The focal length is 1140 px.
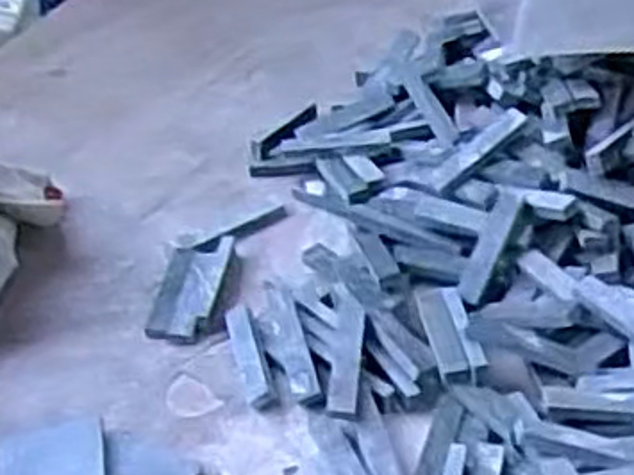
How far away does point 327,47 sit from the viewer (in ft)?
2.47

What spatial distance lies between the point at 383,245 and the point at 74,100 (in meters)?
0.24

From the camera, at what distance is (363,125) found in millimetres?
675

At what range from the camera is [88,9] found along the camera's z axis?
79.0 centimetres

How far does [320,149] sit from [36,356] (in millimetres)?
201

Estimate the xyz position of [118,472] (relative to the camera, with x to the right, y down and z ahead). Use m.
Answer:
(-0.087, 0.103, 0.502)

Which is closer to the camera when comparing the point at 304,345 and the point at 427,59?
the point at 304,345

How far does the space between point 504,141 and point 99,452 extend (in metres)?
0.27

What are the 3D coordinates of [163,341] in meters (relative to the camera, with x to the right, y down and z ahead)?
(-0.076, 0.052, 0.567)

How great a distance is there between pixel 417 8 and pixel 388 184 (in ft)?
0.67

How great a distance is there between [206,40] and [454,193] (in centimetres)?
24.8

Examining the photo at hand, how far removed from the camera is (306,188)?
25.29 inches

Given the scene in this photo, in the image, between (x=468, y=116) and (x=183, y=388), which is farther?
(x=468, y=116)

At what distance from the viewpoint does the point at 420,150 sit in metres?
0.65

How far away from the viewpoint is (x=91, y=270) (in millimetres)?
607

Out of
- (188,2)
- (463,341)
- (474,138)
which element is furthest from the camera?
(188,2)

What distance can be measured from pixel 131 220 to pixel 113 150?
0.213ft

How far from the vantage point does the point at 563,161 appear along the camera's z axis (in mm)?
597

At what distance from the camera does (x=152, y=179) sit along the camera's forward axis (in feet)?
2.17

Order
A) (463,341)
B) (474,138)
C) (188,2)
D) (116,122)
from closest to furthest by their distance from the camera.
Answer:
(463,341), (474,138), (116,122), (188,2)

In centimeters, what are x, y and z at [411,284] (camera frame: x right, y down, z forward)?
(4.9, 2.4, 58.9)

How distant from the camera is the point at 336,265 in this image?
0.59 meters

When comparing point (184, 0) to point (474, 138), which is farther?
point (184, 0)
